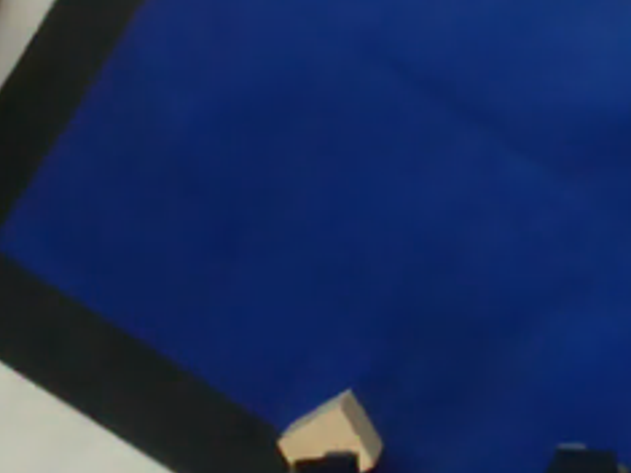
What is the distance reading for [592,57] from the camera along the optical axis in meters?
0.328

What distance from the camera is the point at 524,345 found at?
1.115 feet

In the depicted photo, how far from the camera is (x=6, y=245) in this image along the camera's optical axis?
1.181 ft

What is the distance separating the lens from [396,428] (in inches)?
13.70

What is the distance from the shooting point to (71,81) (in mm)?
352

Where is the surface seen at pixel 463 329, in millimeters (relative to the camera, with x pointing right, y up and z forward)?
(41, -26, 342)

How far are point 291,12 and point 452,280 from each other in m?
0.088

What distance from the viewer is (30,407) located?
0.364 meters

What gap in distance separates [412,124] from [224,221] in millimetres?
60

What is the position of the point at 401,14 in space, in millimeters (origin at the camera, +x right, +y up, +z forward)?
(24, 62, 336)

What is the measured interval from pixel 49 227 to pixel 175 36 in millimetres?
65

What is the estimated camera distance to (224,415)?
1.165 ft

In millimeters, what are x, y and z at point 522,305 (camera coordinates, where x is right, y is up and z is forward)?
(58, -19, 339)

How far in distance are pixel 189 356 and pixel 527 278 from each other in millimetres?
98

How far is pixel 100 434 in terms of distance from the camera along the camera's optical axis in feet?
1.185

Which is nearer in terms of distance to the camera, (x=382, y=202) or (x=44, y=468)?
(x=382, y=202)

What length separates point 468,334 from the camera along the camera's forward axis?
0.342 metres

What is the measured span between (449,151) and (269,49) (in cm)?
5.8

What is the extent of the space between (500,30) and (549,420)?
0.361ft
